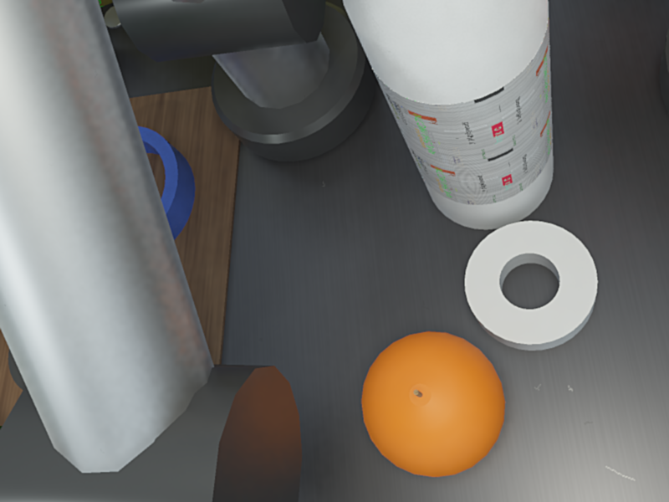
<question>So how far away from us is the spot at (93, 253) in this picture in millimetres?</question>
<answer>approx. 209 mm</answer>
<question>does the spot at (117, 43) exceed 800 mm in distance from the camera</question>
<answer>no</answer>
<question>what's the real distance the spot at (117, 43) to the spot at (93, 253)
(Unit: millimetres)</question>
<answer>approx. 394 mm</answer>
